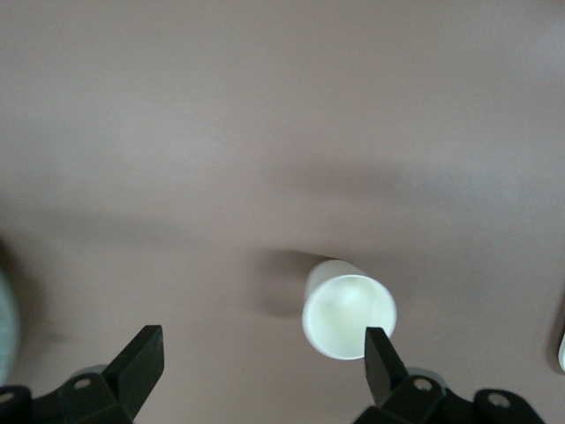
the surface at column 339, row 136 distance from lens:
35 cm
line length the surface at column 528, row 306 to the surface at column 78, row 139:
52 cm
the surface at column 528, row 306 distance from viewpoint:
38 cm
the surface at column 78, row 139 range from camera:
34 cm
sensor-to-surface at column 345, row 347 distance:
30 cm
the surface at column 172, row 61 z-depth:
33 cm
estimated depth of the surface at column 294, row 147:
35 cm
